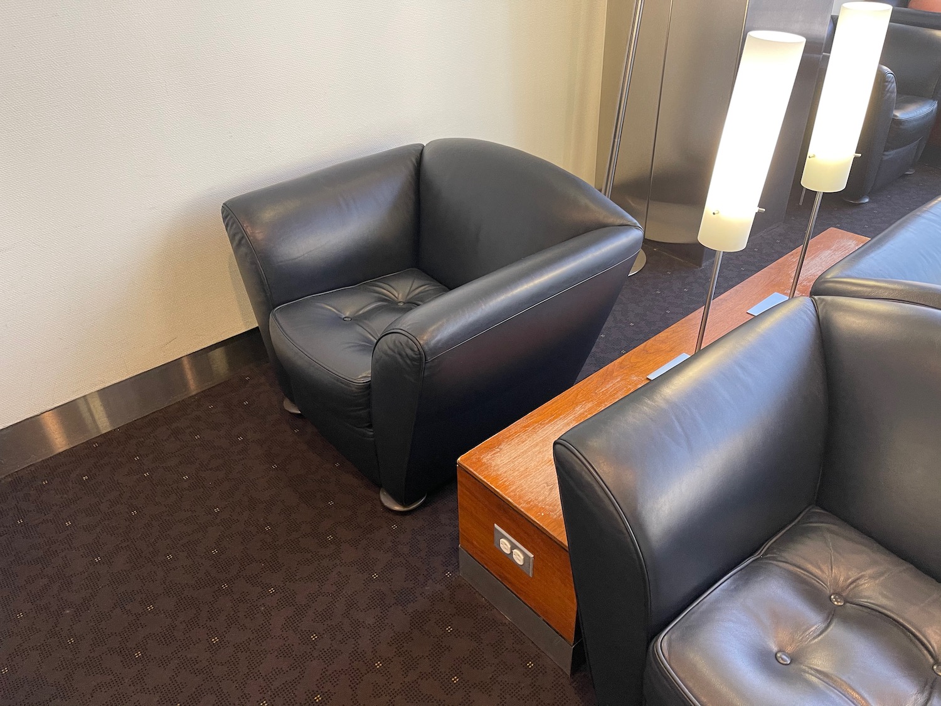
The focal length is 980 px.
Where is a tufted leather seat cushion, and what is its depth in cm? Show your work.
Location: (344, 350)
Edge pixels: (318, 425), (369, 280)
Span in the image = √((369 - 318)² + (425 - 280)²) = 154 px
True span ≈ 39.2 cm
Distance = focal length · true span / span in the image = 980 · 39.2 / 154 = 249.5 cm
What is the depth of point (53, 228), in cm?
250.0
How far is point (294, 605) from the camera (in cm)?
227.5
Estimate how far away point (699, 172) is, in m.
3.39
